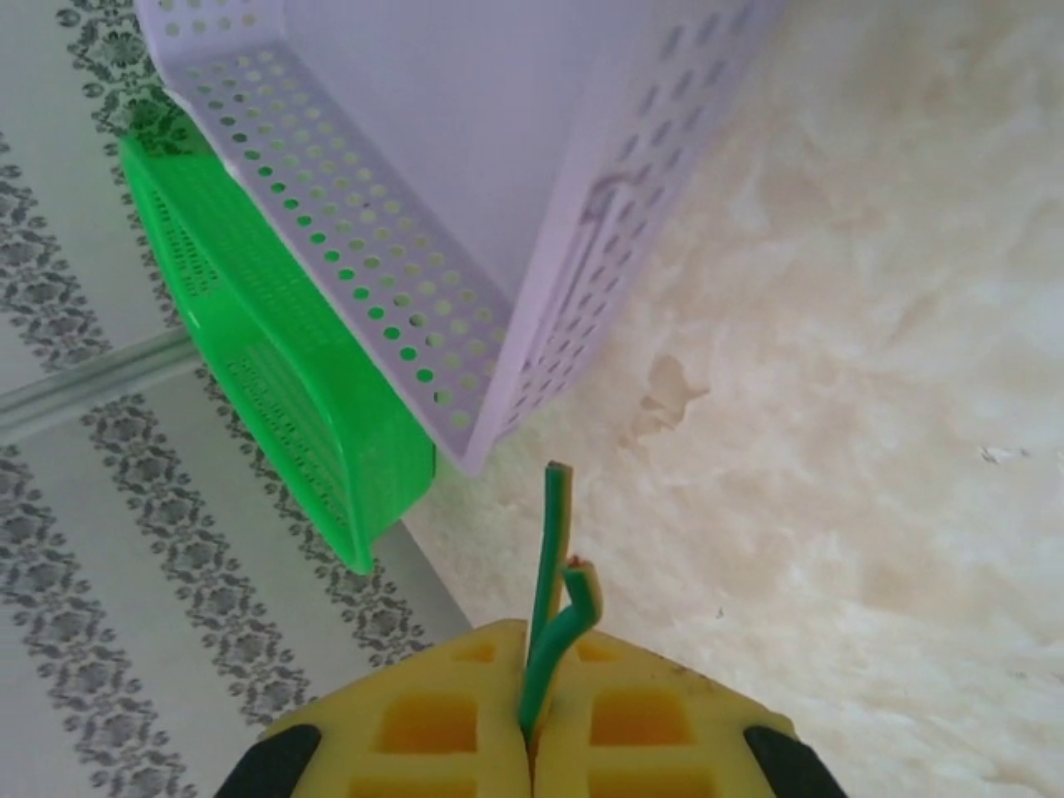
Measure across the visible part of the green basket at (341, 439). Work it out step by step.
Actual size: about 36.6 cm
Edges: (124, 140), (398, 518)
Size in pixels = sqrt((398 - 124)^2 + (518 - 140)^2) = 467 px
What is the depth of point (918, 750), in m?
0.269
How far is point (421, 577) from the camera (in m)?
0.796
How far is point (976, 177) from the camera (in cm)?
16.3
